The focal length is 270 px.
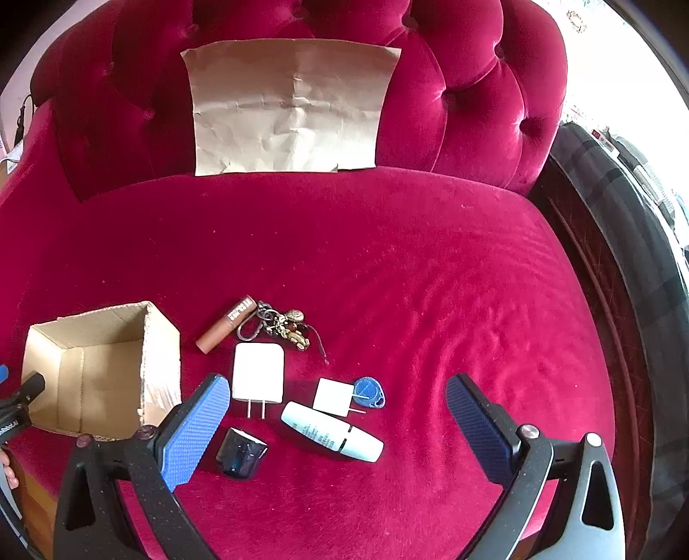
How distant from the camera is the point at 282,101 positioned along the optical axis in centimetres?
31.6

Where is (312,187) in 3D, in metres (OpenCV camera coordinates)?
(-0.040, -0.160, 0.361)

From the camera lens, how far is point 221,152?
360 mm

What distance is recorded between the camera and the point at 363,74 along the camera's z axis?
0.909 feet

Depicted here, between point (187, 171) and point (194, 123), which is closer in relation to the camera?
point (194, 123)

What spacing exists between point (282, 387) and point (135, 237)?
0.32m

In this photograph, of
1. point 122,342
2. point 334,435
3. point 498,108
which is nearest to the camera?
point 334,435

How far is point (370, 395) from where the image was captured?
0.23m

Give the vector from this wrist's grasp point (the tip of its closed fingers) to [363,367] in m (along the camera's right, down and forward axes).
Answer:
(0.021, 0.029, 0.115)

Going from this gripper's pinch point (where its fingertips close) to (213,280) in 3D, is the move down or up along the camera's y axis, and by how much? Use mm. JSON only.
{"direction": "up", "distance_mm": 56}

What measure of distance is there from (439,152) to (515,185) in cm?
20.5

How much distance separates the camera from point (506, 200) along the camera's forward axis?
40.7cm

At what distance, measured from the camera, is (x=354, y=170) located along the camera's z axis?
390 millimetres

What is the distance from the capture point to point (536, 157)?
1.271ft

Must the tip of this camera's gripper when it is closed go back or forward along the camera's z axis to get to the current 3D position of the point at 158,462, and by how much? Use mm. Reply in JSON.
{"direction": "back", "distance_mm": 77}

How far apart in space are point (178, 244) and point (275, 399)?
0.24 meters

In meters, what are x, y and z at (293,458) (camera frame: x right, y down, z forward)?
(-0.040, 0.140, 0.198)

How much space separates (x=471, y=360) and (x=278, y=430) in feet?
0.68

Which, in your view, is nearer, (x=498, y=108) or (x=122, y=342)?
(x=122, y=342)

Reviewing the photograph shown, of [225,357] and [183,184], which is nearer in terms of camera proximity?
[225,357]

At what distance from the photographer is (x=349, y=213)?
339mm

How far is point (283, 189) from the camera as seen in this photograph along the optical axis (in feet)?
1.17

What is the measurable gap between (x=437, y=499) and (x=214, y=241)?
1.247ft

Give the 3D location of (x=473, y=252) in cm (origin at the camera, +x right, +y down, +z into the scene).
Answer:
(18.1, -6.2, 32.6)

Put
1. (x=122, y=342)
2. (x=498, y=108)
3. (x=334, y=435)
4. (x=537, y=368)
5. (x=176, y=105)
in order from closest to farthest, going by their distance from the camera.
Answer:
(x=334, y=435), (x=122, y=342), (x=537, y=368), (x=176, y=105), (x=498, y=108)

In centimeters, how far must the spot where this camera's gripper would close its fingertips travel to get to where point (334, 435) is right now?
9.9

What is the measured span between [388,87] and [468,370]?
409mm
